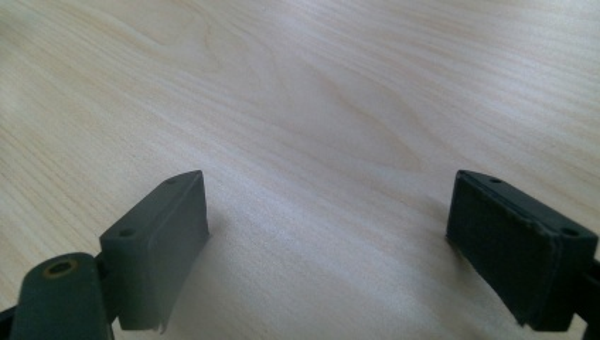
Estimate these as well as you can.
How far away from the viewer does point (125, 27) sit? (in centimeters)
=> 15.3 cm
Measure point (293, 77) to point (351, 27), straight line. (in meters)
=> 0.044 m
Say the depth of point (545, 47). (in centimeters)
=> 14.3 cm
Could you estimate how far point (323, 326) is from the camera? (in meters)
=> 0.089 m
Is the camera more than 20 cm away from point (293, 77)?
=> no
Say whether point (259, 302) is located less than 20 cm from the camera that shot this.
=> yes
